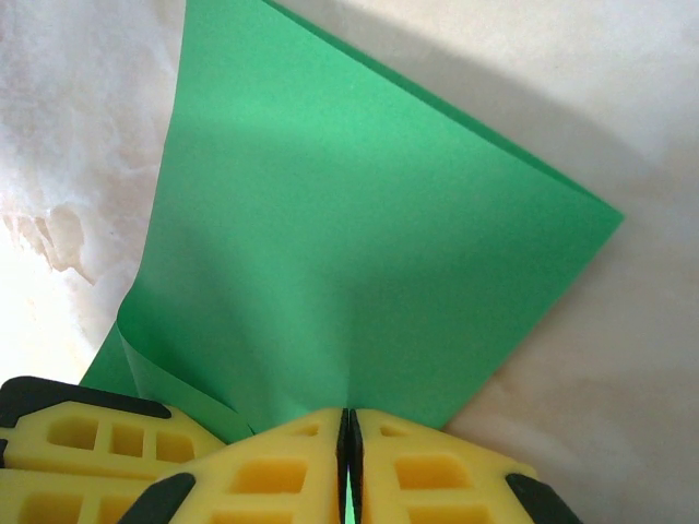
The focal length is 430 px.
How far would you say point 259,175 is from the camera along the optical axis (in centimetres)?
9.6

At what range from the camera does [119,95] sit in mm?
119

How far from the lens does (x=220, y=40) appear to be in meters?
0.09

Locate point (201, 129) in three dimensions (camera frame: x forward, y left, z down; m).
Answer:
(0.103, 0.036, -0.033)

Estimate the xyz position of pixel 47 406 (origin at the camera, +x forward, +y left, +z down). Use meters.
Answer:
(0.101, 0.072, 0.033)

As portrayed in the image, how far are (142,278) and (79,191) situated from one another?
1.63 inches

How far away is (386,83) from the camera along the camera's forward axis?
7.2cm

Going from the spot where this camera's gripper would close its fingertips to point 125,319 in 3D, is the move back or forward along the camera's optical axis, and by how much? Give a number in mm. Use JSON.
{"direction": "forward", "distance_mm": 50}

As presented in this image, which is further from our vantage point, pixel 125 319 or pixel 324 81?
pixel 125 319

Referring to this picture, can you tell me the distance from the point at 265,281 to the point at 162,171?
44 mm

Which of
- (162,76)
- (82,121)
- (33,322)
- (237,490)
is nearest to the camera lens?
(237,490)

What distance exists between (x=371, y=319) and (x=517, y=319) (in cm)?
2.8

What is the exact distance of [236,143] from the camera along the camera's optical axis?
97 millimetres

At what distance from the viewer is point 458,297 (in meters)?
0.07

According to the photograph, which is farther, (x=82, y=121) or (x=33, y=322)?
(x=33, y=322)

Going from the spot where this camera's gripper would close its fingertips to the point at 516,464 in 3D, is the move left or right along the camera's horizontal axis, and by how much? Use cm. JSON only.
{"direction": "right", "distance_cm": 2.5}

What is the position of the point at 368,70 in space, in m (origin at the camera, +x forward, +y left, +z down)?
(0.073, -0.003, -0.034)

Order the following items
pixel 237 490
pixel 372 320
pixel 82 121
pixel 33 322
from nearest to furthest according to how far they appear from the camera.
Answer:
pixel 237 490
pixel 372 320
pixel 82 121
pixel 33 322

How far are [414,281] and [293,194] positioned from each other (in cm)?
3.2

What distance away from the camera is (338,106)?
0.08 m

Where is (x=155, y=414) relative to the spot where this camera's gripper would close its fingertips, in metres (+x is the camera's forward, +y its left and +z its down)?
(0.024, 0.054, 0.005)

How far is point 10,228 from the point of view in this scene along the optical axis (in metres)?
0.19

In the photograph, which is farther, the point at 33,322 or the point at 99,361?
the point at 33,322

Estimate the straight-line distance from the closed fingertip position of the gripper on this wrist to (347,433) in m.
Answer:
0.006

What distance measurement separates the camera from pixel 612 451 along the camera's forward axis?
0.212 feet
